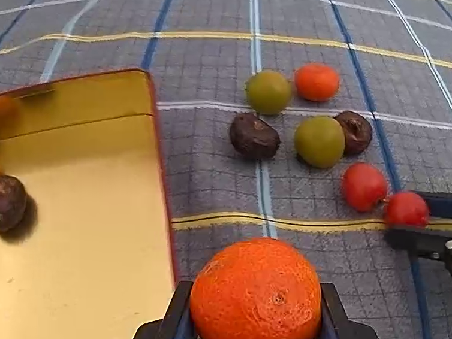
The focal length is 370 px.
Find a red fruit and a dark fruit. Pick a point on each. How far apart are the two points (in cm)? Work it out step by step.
Red fruit: at (364, 183), depth ≈ 23.7 cm
Dark fruit: at (253, 138), depth ≈ 24.8 cm
Difference across the image ≈ 8.0 cm
Depth difference = 24.8 − 23.7 = 1.1 cm
Distance = √(difference across the image² + depth difference²) = √(8.0² + 1.1²) = 8.1 cm
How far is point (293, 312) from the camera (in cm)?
9.5
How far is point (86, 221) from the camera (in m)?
0.229
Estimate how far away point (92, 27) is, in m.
0.352
